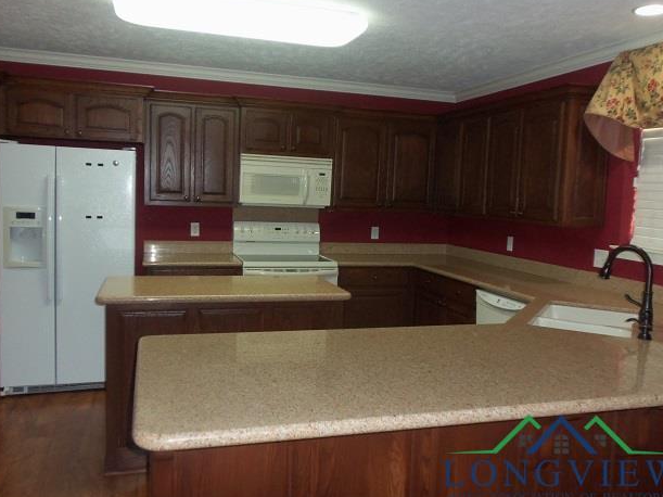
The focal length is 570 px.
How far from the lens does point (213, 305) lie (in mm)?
2858

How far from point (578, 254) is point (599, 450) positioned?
247 cm

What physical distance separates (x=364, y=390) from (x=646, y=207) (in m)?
2.70

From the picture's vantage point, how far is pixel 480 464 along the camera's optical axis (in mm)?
1524

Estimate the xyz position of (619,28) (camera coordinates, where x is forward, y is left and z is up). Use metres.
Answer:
(3.12, -1.58, 1.21)

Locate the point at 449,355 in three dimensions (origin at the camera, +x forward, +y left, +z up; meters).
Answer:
(1.75, -0.36, -0.33)

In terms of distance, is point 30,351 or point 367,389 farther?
point 30,351

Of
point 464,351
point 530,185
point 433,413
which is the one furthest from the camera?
point 530,185

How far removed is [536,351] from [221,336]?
103 centimetres

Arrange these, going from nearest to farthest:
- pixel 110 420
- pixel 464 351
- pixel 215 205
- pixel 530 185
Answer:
pixel 464 351 < pixel 110 420 < pixel 530 185 < pixel 215 205

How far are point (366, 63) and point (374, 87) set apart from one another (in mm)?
867

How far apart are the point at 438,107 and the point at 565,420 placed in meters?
4.16

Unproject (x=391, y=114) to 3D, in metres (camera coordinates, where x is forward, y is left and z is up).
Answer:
(4.84, -0.51, 1.14)

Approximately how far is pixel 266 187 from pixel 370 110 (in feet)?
3.63

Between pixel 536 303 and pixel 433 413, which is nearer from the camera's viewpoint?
pixel 433 413

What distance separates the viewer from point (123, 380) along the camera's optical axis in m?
2.80

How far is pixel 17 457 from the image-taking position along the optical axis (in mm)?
3044

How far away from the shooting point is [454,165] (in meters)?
4.75

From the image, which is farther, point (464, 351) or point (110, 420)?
point (110, 420)

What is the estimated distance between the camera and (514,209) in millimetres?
3963

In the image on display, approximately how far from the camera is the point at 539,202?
12.2 ft

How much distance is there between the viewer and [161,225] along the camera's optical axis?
4.70m

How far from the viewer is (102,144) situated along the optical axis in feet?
14.2
